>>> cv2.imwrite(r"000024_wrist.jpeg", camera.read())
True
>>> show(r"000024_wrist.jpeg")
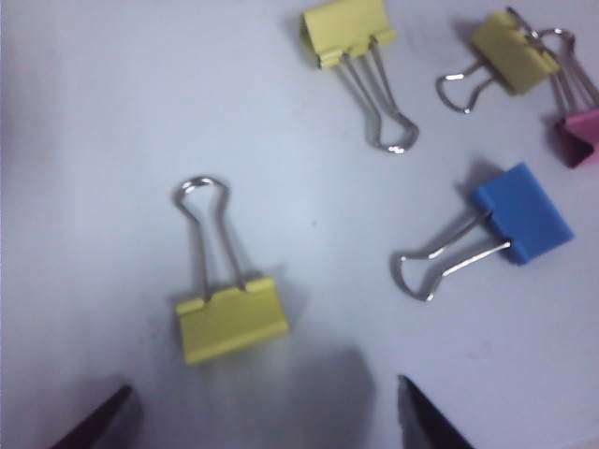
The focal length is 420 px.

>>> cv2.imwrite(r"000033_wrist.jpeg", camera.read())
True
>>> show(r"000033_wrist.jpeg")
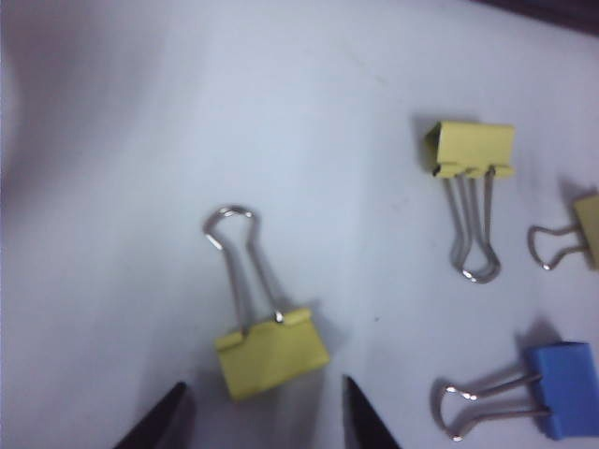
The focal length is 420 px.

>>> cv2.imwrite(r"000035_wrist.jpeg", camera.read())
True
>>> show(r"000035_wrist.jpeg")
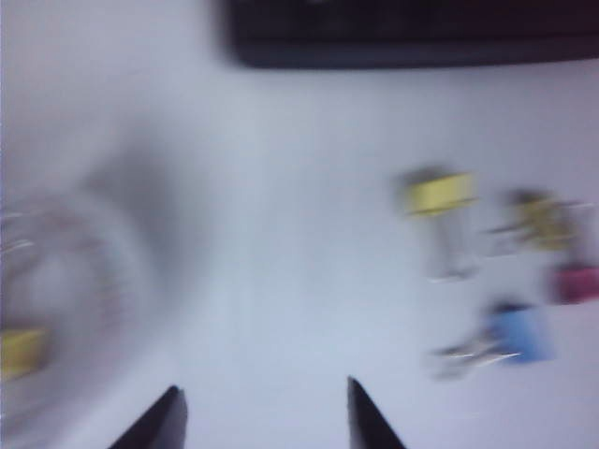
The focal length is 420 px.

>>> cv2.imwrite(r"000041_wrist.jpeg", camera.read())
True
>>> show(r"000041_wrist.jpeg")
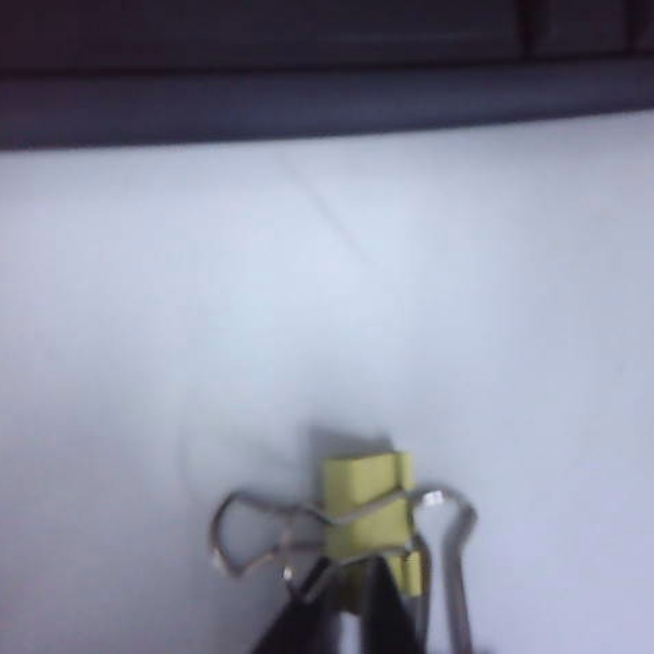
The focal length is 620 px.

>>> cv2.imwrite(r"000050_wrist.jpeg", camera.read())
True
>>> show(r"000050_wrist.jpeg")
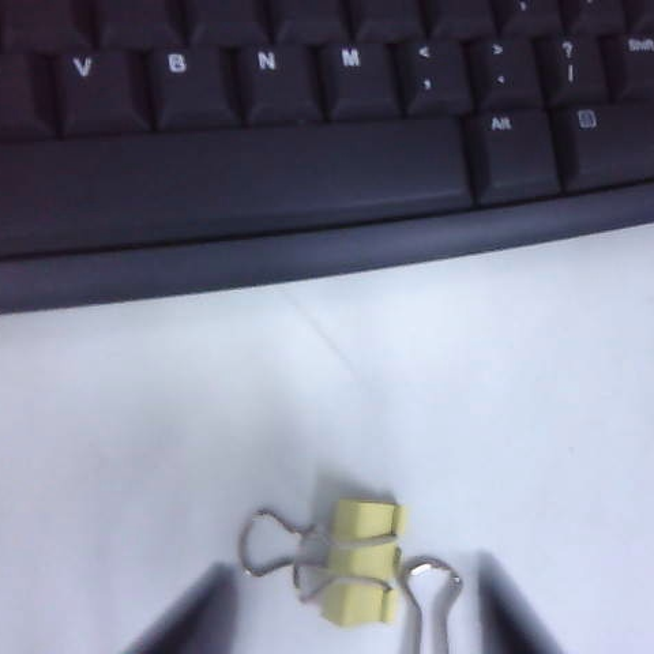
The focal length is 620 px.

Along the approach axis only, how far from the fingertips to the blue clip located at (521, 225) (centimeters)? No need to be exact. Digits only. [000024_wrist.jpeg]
4
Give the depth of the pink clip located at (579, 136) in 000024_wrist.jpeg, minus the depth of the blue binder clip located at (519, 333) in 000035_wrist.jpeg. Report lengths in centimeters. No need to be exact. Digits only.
-8
